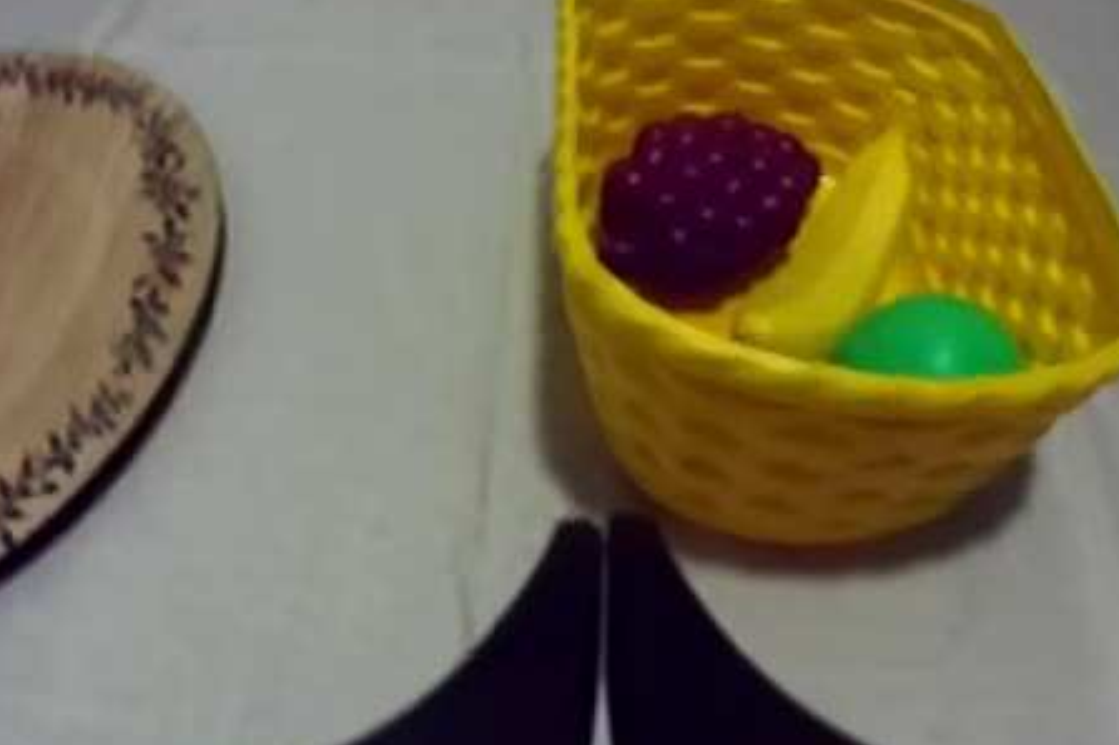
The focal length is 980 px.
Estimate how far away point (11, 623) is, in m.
0.248
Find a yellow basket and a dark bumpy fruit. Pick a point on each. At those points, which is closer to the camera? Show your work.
Yellow basket: pixel (799, 452), depth ≈ 24.6 cm
Dark bumpy fruit: pixel (711, 184), depth ≈ 35.0 cm
Comparison: 24.6 < 35.0
Closer: yellow basket
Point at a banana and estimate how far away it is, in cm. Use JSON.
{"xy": [804, 304], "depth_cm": 33.3}
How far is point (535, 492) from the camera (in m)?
0.310
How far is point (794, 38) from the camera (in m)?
0.394
